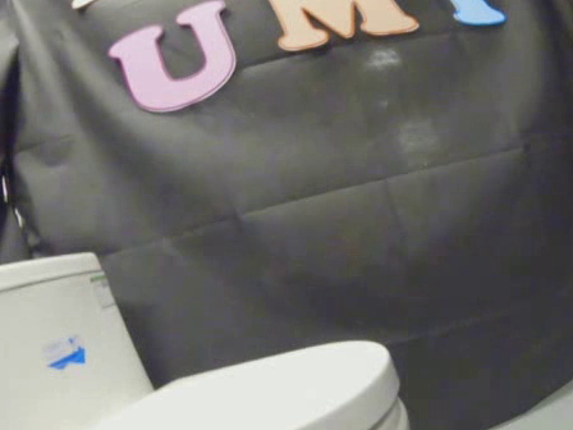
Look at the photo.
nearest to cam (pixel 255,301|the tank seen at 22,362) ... The tank seen at 22,362.
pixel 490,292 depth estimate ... 30 inches.
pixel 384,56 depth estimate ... 33 inches.
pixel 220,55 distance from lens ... 34 inches.
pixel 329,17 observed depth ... 33 inches.
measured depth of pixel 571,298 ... 30 inches.
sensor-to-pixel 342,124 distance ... 33 inches.
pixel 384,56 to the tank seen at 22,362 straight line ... 36 inches.
